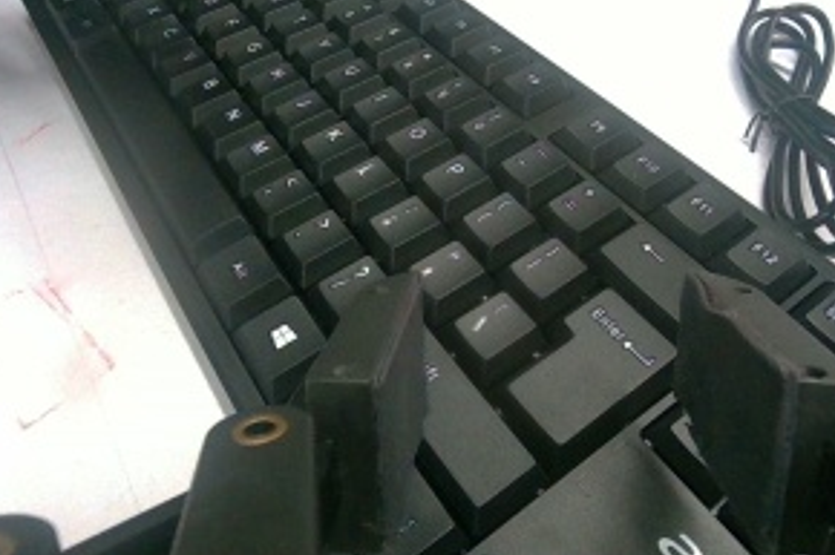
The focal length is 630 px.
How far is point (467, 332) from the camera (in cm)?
13.5
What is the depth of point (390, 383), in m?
0.076
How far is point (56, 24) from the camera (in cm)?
22.5
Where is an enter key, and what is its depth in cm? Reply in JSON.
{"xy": [588, 386], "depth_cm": 12.6}
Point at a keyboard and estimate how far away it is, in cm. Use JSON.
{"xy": [346, 139], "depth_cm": 17.4}
